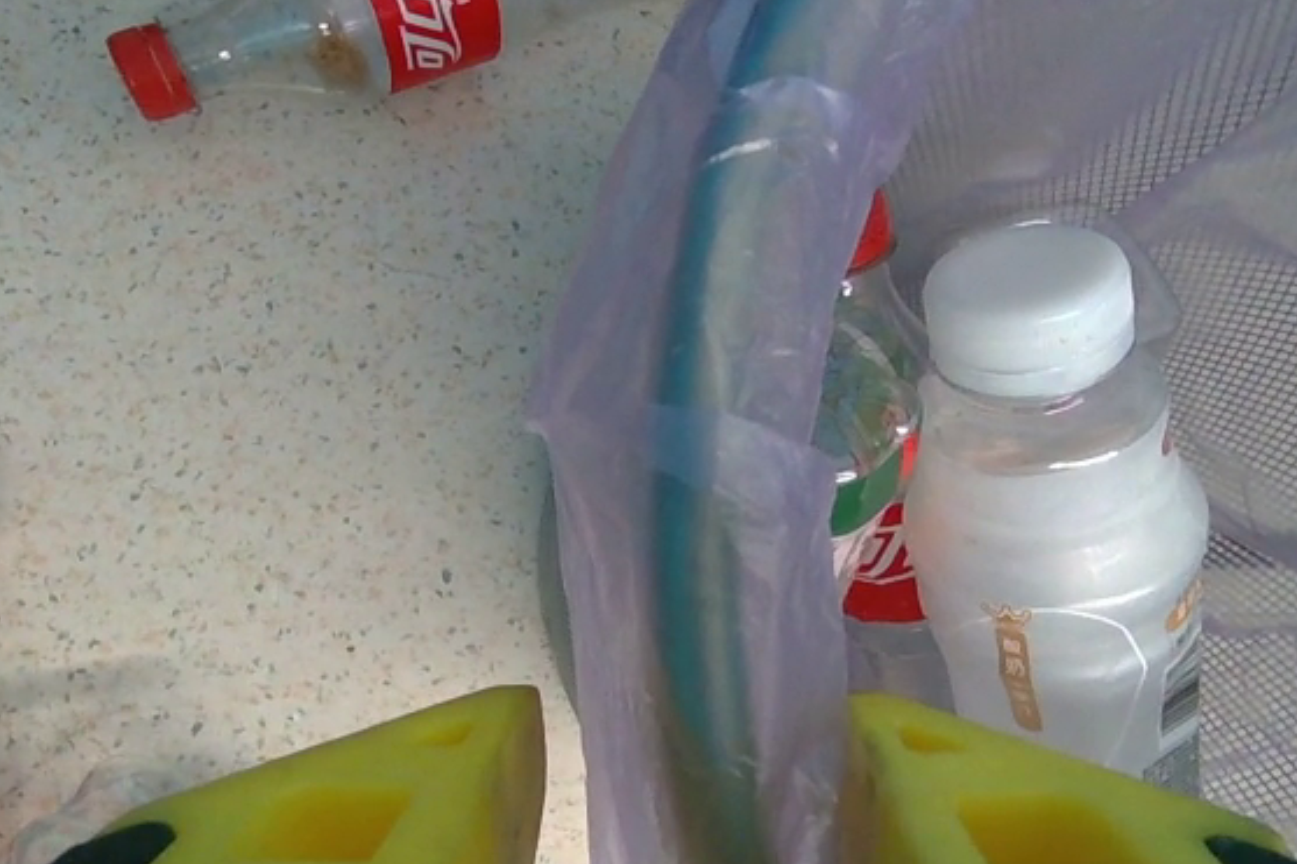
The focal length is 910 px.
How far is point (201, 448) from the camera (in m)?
0.32
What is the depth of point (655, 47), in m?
0.40
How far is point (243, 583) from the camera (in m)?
0.32
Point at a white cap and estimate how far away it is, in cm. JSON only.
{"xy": [1030, 306], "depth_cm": 18.3}
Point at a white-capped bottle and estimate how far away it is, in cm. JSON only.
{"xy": [1055, 515], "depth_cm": 19.6}
